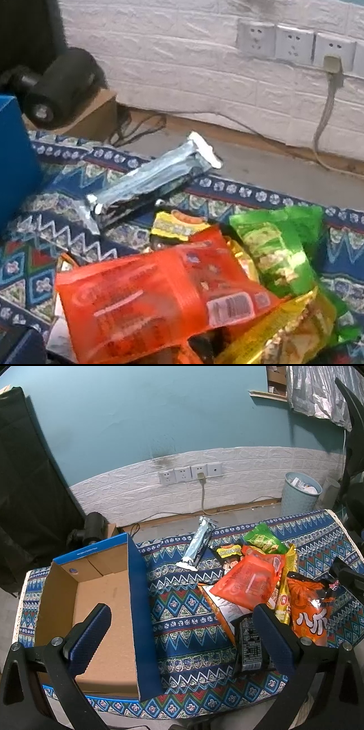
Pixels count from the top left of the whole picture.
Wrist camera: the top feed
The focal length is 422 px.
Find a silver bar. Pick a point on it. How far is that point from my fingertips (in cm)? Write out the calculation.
Where the fingertips would meet: at (226, 328), depth ≈ 12.9 cm
Silver bar: at (149, 181), depth ≈ 40.7 cm
Forward = object depth − fingertip depth = 40.7 − 12.9 = 27.8 cm
Right of the fingertips ≈ -7.3 cm
Down from the fingertips ≈ -6.7 cm
Total distance = √(forward² + right² + down²) = √(27.8² + (-7.3)² + (-6.7)²) = 29.5 cm
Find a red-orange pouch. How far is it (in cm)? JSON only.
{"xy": [159, 304], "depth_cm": 26.4}
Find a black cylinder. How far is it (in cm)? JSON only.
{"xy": [57, 92], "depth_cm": 91.5}
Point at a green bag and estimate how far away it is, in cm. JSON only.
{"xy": [281, 249], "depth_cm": 32.2}
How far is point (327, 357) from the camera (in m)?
0.326
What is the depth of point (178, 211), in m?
0.379
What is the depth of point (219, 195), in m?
0.420
